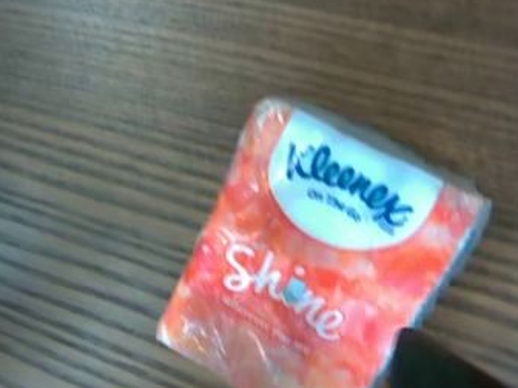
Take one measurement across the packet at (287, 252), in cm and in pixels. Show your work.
Physical size ≈ 5.4 cm
Opposite edges: (213, 211), (415, 324)
Apparent size = √((415 - 213)² + (324 - 211)²) = 231 px
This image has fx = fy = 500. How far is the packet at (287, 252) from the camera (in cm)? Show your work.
Depth = focal length × physical size / apparent size = 500 × 5.4 / 231 = 11.7 cm
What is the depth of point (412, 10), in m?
0.124
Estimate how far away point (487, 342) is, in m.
0.132
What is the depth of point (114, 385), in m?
0.175
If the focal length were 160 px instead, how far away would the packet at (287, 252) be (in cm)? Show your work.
Depth = focal length × physical size / apparent size = 160 × 5.4 / 231 = 3.7 cm
